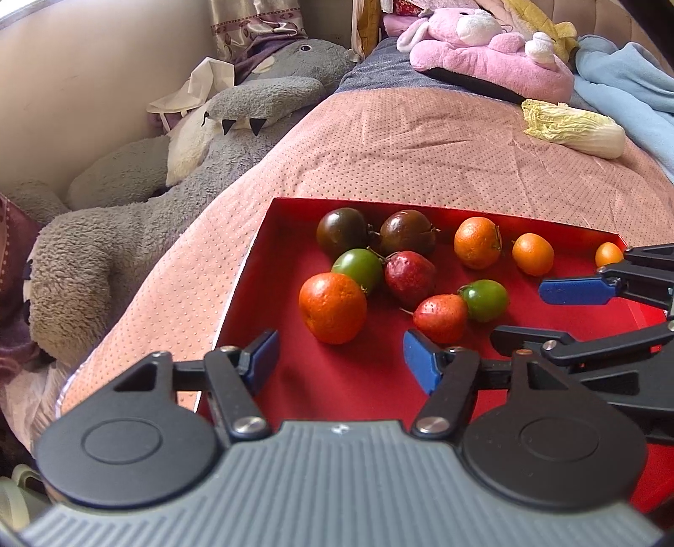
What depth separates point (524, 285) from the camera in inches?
8.51

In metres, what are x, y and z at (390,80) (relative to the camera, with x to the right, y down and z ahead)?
(0.100, -0.373, 0.570)

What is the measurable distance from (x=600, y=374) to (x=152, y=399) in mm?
145

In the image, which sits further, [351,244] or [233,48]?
[233,48]

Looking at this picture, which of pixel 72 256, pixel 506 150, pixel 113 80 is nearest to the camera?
pixel 506 150

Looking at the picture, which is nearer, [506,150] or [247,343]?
[247,343]

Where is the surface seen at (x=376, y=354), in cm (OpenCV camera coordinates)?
(2.0, 5.6, 17.8)

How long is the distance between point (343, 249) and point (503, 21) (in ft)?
4.19

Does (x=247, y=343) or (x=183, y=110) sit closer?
(x=247, y=343)

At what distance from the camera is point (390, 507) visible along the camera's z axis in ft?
0.12

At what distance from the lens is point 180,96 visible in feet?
3.10

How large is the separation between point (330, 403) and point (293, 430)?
0.360 feet

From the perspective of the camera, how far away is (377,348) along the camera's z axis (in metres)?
0.18

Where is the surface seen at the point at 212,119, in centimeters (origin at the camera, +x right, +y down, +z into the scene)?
(-33.9, -36.6, 71.2)

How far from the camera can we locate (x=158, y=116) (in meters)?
0.95

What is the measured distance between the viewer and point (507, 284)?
21.7cm

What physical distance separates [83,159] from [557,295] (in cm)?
115.6

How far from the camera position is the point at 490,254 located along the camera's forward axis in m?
0.21

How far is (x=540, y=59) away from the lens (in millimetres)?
406

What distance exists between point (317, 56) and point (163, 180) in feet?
2.46

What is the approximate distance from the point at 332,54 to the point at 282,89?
50.5 cm

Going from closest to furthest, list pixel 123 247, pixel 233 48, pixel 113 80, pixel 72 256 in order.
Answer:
pixel 72 256 → pixel 123 247 → pixel 113 80 → pixel 233 48

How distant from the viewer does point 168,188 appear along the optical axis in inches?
31.02
